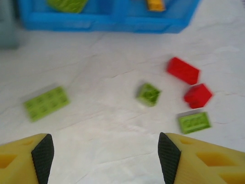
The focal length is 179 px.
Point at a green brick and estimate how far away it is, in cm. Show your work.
Position in the image: (46, 102)
Edge pixels: (27, 112), (66, 93)
Size in the image = √((66 - 27)² + (112 - 93)²) = 43 px
True size ≈ 6.2 cm
Distance from the camera = focal length × true size / size in the image = 179 × 6.2 / 43 = 25.8 cm
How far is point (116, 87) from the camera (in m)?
0.33
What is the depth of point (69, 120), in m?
0.29
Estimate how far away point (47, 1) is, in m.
0.32
